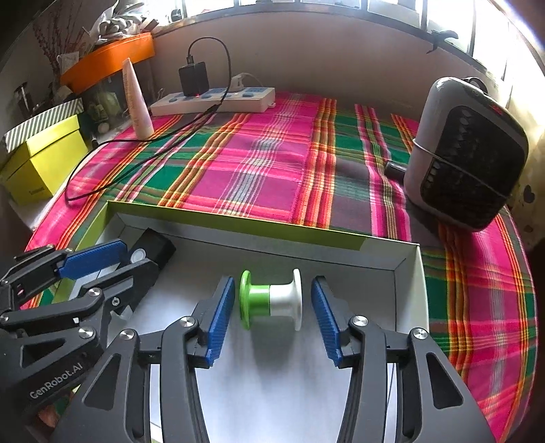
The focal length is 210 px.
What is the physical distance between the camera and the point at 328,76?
0.342m

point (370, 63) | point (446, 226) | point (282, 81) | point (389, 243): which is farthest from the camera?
point (282, 81)

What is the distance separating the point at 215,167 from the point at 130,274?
0.143m

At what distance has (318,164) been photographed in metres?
0.205

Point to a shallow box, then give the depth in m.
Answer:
(238,223), 0.126 m

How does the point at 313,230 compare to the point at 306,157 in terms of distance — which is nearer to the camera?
the point at 313,230

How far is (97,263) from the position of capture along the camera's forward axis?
0.109 m

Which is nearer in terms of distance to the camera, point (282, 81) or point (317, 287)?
point (317, 287)

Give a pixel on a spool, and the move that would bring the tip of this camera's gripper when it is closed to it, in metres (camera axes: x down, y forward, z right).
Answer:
[270, 300], offset (-0.001, -0.030, -0.001)

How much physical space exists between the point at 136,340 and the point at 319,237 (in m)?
0.108

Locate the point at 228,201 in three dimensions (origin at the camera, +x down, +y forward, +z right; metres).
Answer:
(-0.024, 0.179, -0.037)

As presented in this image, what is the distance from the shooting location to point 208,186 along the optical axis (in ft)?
0.628

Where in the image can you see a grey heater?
(467, 153)

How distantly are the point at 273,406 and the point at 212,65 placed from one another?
57.6 cm

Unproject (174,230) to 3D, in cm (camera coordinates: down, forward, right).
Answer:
(0.2, 14.9, -7.4)

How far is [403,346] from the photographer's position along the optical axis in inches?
2.42

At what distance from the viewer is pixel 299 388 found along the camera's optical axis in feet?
0.303

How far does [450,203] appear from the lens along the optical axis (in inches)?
5.31

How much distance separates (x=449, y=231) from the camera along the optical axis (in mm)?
150

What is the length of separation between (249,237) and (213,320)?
0.214 feet

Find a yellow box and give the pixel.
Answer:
[44,159]
